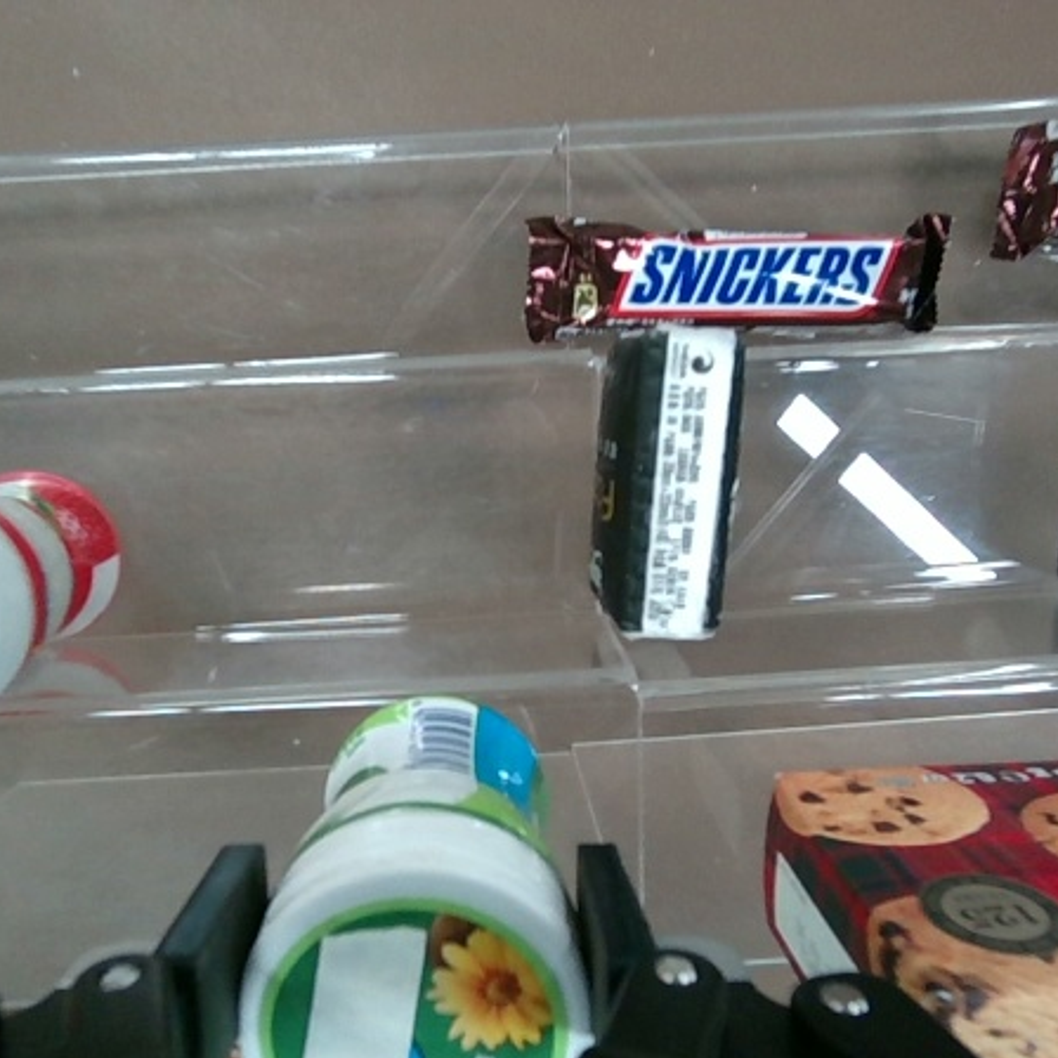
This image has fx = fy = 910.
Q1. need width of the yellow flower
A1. 14 mm

